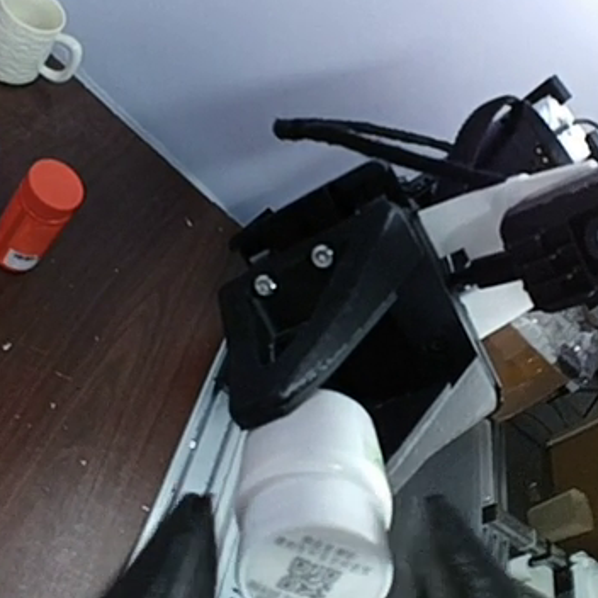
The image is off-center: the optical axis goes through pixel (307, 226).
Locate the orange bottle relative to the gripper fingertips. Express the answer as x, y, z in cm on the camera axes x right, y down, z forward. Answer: (-21.3, -8.0, 34.1)
